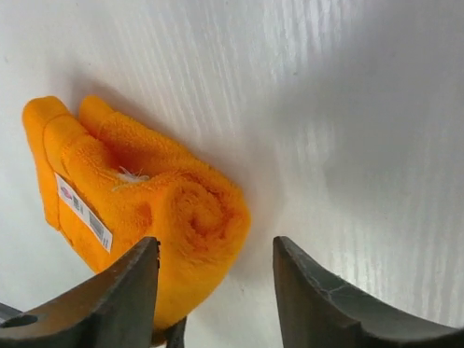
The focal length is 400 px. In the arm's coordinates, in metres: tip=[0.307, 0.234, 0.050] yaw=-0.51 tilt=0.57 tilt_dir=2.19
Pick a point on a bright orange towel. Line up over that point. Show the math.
Bright orange towel: pixel (175, 203)
Spot straight below the gripper: (262, 186)
Error right in the picture ≈ -0.026 m
Error up in the picture ≈ 0.001 m
Picture right, in the arm's axes = (cos(yaw), sin(yaw)) = (cos(-0.51), sin(-0.51)) = (0.873, -0.488)
Picture up, in the arm's axes = (-sin(yaw), cos(yaw)) = (0.488, 0.873)
Move = error right × picture right + error up × picture up = -0.026 × (0.873, -0.488) + 0.001 × (0.488, 0.873) = (-0.022, 0.014) m
Target = tip + move = (0.307, 0.234) + (-0.022, 0.014) = (0.285, 0.248) m
Distance to move = √((-0.022)² + 0.014²) = 0.026 m
Lined up already (within 0.02 m)? 0.026 ≥ 0.02, so no
